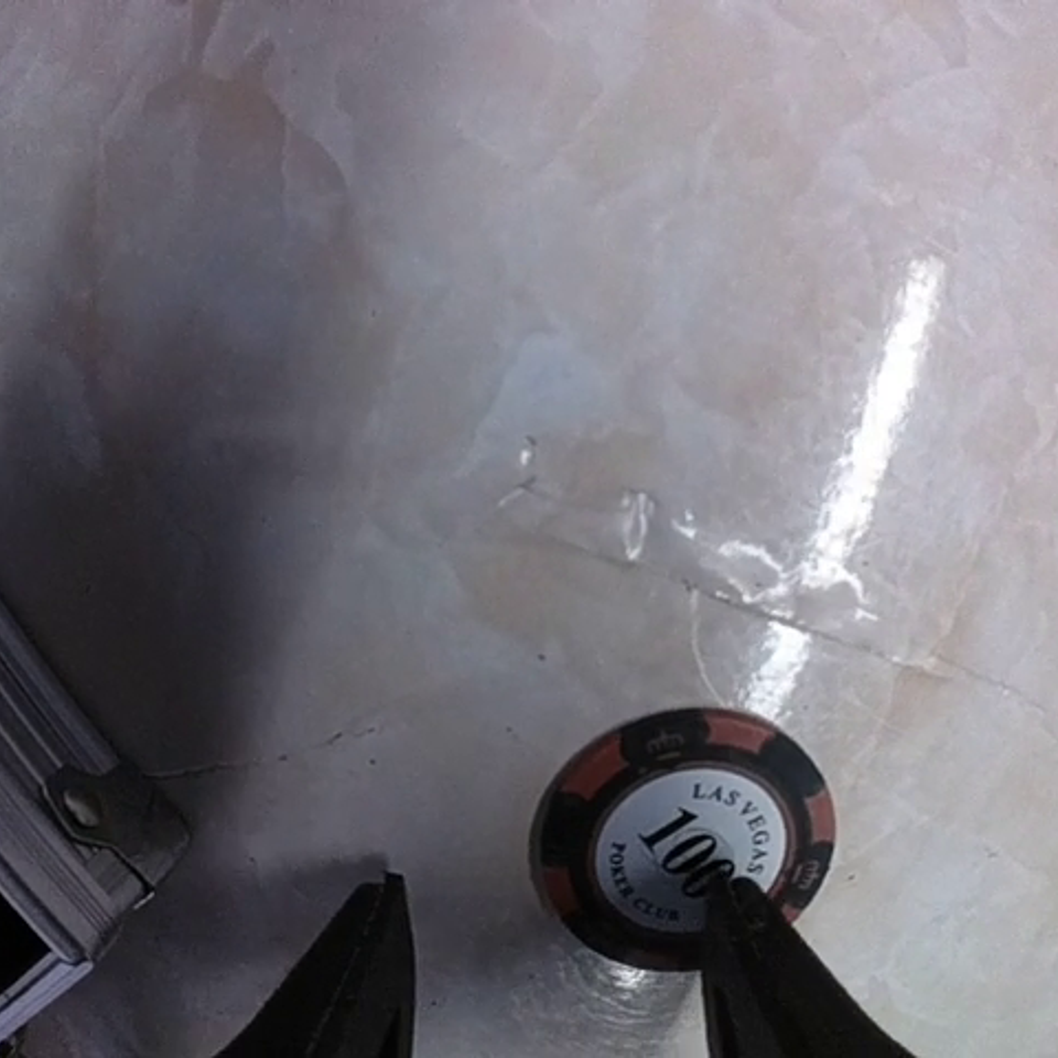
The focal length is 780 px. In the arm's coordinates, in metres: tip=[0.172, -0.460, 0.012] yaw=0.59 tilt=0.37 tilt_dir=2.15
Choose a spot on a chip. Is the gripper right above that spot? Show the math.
Chip: at (684, 799)
Spot straight below the gripper: (556, 900)
Gap right in the image ≈ 0.016 m
Gap up in the image ≈ 0.015 m
Image right, in the arm's axes = (cos(yaw), sin(yaw)) = (cos(0.59), sin(0.59)) = (0.831, 0.556)
Image up, in the arm's axes = (-sin(yaw), cos(yaw)) = (-0.556, 0.831)
Move = gap right * image right + gap up * image up = 0.016 * (0.831, 0.556) + 0.015 * (-0.556, 0.831) = (0.005, 0.021) m
New position = tip + move = (0.172, -0.460) + (0.005, 0.021) = (0.177, -0.439) m
Distance to move = sqrt(0.005^2 + 0.021^2) = 0.022 m
Lined up (within 0.02 m)? 0.022 >= 0.02, so no
